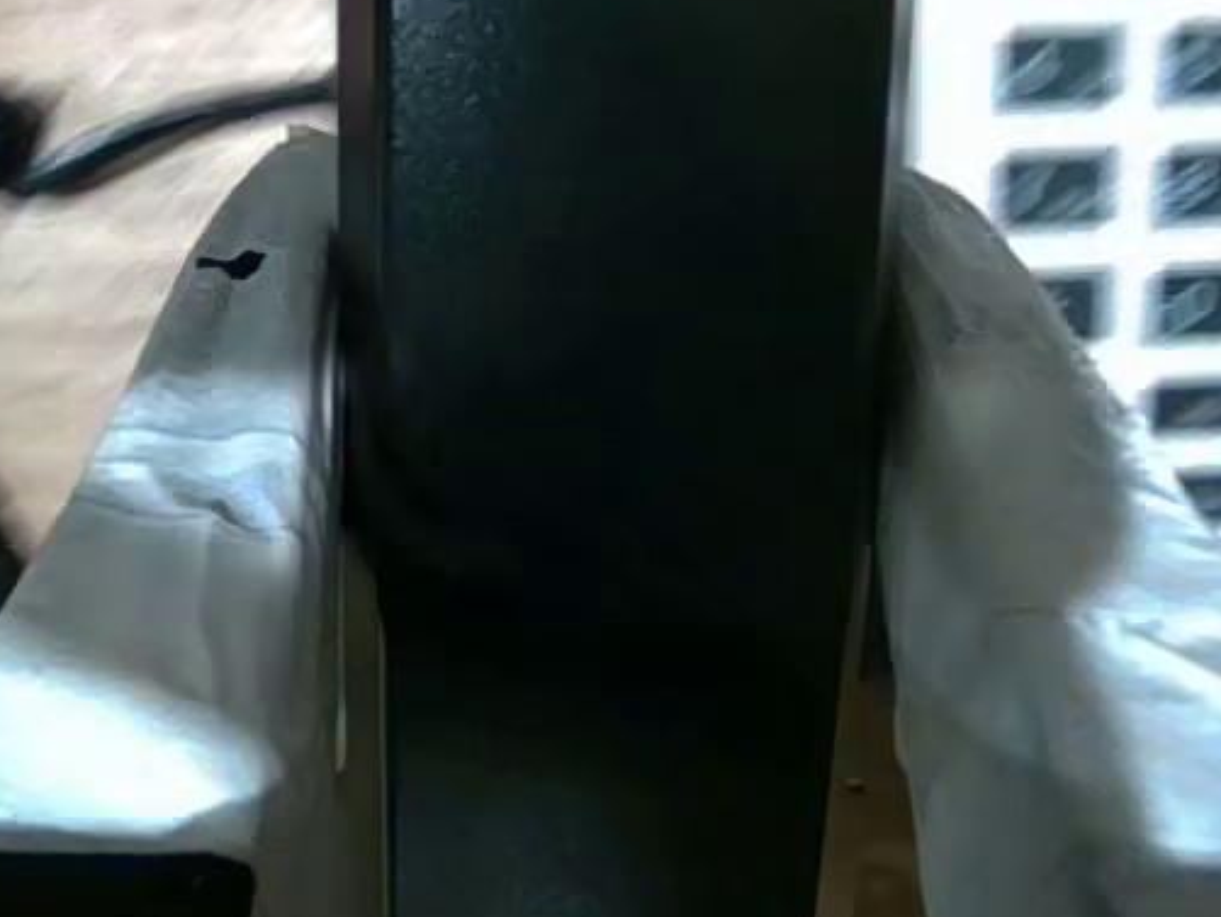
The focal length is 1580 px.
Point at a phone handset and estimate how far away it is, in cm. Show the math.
Location: (628, 105)
Endpoints: (339, 226), (888, 226)
Size in pixels = 888 - 339 = 549 px
Actual size ~ 4.0 cm
Depth = focal length * actual size / size in pixels = 1580 * 4.0 / 549 = 11.5 cm
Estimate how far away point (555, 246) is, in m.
0.12
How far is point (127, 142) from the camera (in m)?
0.23
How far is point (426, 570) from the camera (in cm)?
12.0
